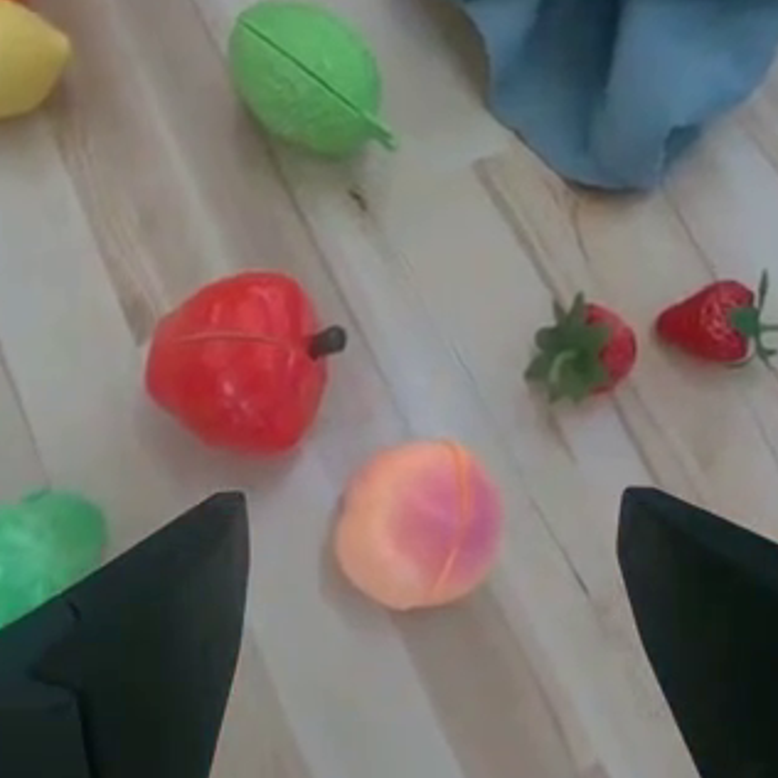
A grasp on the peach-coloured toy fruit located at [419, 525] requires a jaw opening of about 5.1 centimetres.
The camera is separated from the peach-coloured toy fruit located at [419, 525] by 24.1 centimetres.
